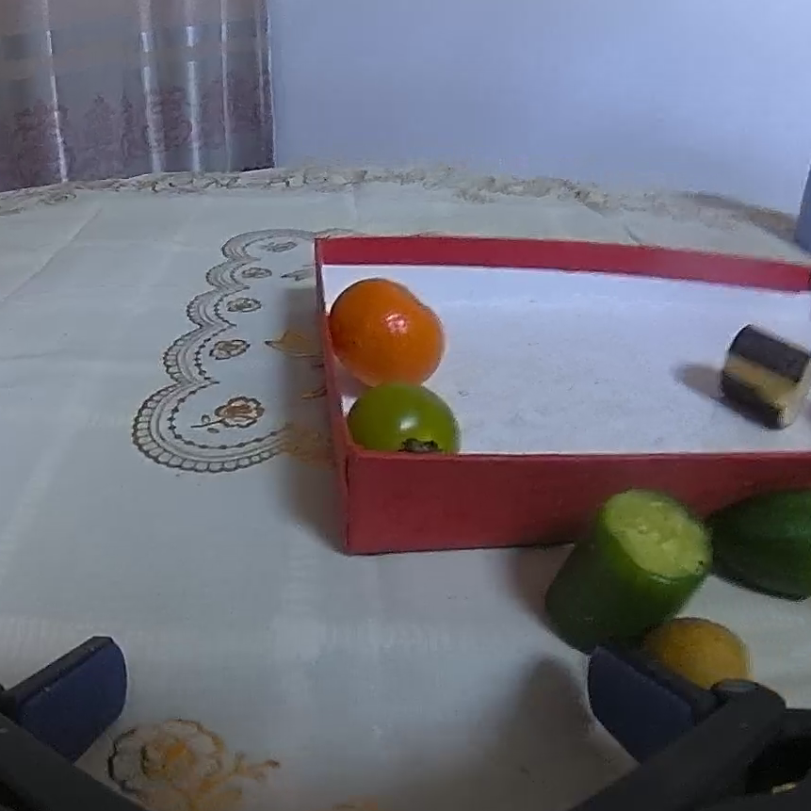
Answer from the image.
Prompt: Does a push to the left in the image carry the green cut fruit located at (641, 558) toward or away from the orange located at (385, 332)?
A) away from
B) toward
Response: B) toward

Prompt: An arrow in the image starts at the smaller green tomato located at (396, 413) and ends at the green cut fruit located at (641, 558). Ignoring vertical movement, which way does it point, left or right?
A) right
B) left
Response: A) right

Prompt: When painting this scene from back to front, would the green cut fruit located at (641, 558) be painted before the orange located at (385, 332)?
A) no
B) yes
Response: A) no

